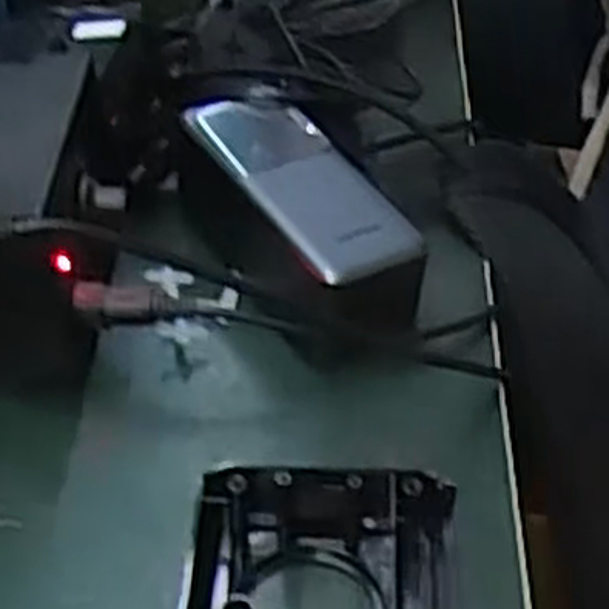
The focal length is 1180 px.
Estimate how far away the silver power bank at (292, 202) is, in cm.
50.5
